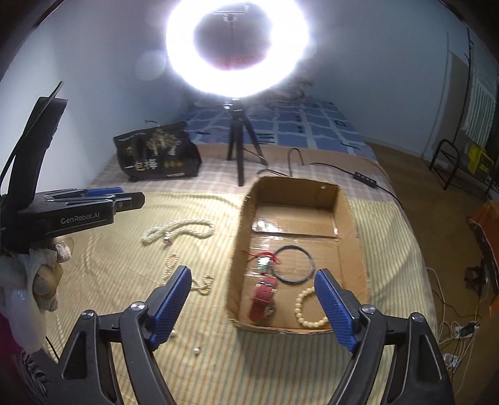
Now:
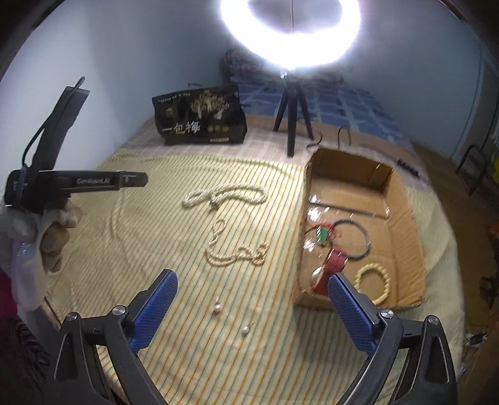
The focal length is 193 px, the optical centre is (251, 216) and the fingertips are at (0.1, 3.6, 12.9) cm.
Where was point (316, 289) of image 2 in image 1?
[250, 317]
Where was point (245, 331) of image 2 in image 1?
[196, 351]
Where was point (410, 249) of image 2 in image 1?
[355, 268]
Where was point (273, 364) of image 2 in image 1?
[223, 379]
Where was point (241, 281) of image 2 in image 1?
[190, 309]
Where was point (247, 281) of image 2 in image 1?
[196, 308]
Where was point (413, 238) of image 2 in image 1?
[357, 257]
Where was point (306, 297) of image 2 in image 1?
[241, 325]
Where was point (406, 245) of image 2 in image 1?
[351, 264]
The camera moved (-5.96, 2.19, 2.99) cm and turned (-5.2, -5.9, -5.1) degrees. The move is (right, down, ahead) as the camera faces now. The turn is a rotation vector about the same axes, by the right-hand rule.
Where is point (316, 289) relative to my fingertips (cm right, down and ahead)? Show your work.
Same point in image 1: (250, 317)
Lens distortion: too large to triangulate
Depth by eye ~ 18.6 cm
Right of the camera ~ 6.9 cm
Down from the camera ~ 7.8 cm
Offset = (right, down, depth) - fingertips = (6.9, 7.8, 18.6) - (0.1, 3.6, 12.9) = (6.8, 4.2, 5.7) cm
Would closing now pinch that exact spot? no
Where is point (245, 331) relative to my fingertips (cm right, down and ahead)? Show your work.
Same point in image 1: (196, 351)
Lens distortion: too large to triangulate
Depth by eye ~ 19.8 cm
Right of the camera ~ -0.7 cm
Down from the camera ~ 13.5 cm
Offset = (right, down, depth) - fingertips = (-0.7, 13.5, 19.8) - (0.1, 3.6, 12.9) = (-0.8, 9.9, 6.9) cm
Would closing now pinch that exact spot? no
